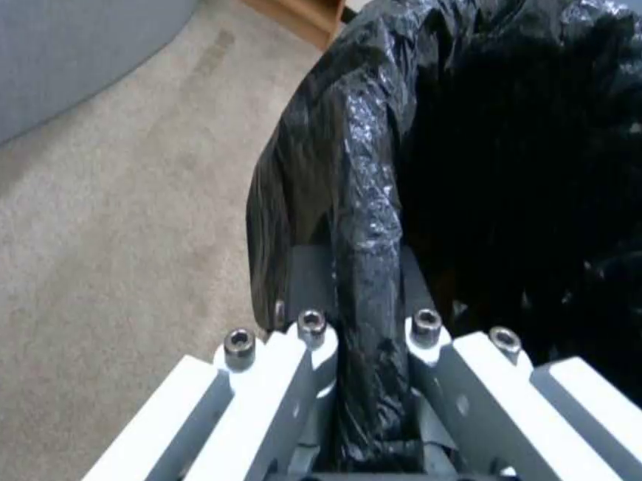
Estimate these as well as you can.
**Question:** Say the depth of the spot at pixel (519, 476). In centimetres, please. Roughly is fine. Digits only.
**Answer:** 6

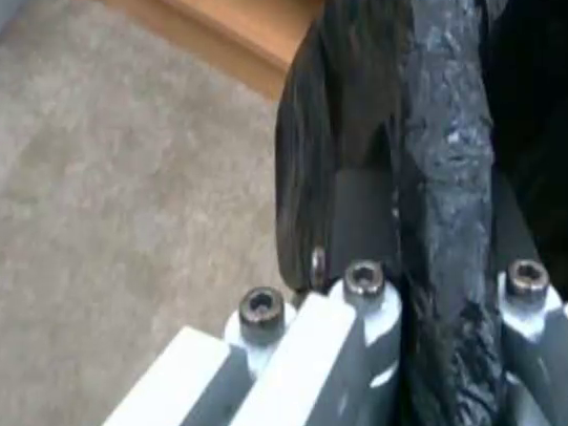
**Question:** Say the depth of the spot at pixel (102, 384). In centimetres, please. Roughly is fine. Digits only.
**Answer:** 50

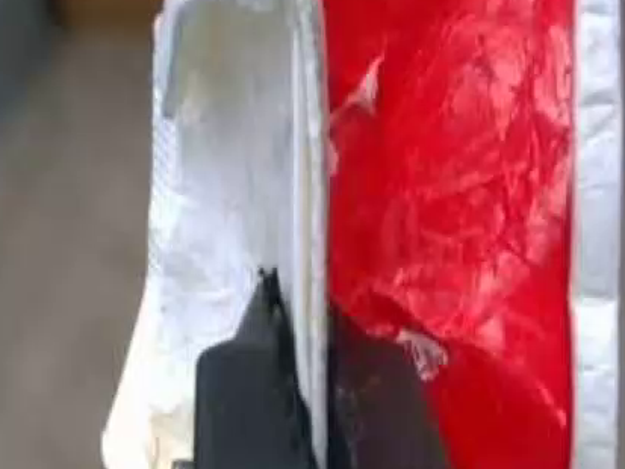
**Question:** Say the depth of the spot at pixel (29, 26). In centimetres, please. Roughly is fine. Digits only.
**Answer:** 131

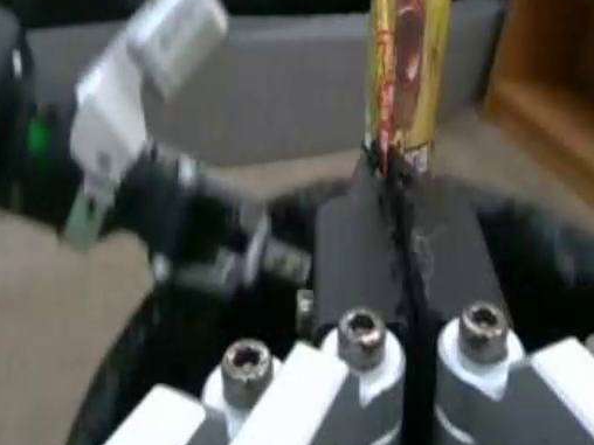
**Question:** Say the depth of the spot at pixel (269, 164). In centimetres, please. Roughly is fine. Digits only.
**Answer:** 97

